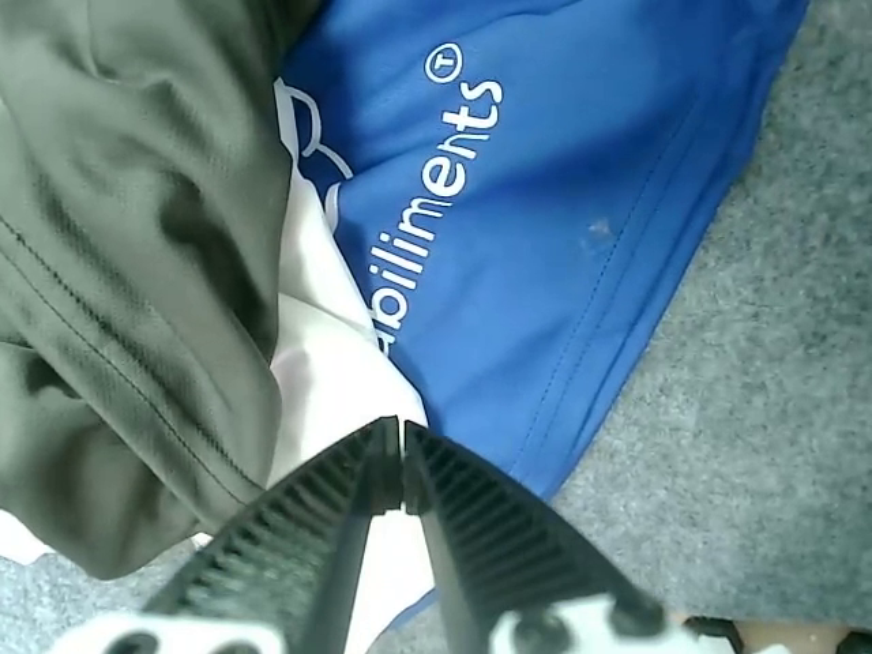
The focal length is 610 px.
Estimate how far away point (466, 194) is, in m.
0.196
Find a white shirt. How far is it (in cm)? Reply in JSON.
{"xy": [322, 369], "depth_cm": 21.2}
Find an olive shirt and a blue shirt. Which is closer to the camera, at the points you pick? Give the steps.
Olive shirt: pixel (123, 247), depth ≈ 16.3 cm
Blue shirt: pixel (547, 206), depth ≈ 19.9 cm
Depths: 16.3 < 19.9
Answer: olive shirt
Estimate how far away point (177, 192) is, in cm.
16.1
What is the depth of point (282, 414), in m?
0.216
